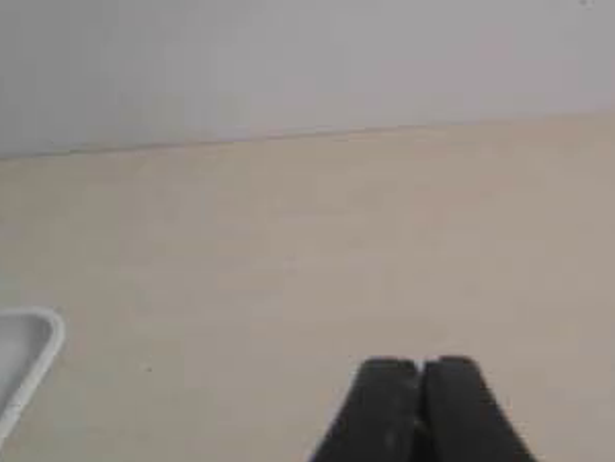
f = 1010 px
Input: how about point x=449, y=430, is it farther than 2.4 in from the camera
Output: yes
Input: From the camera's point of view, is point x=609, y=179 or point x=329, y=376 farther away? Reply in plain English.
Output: Point x=609, y=179 is further away.
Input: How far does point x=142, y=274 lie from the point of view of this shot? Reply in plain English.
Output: Looks like 22.3 in.
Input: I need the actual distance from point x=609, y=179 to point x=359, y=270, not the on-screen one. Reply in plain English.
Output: About 6.7 in apart.
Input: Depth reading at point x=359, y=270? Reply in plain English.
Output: It's 21.3 in away.
